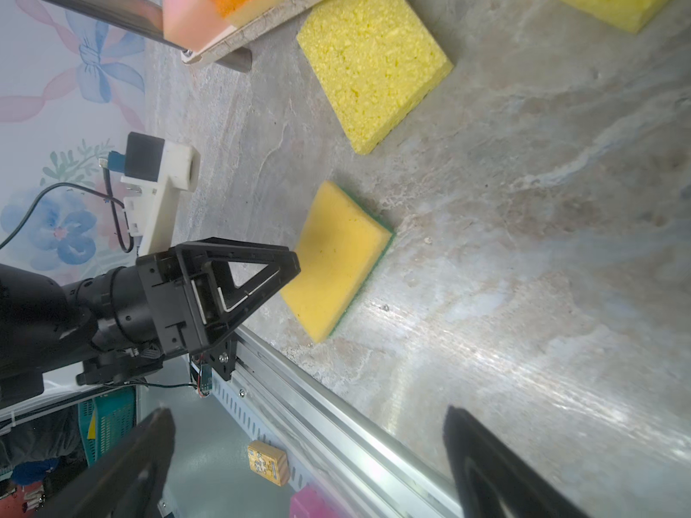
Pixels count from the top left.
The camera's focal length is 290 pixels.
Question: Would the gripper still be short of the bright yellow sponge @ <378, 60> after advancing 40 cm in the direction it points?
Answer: no

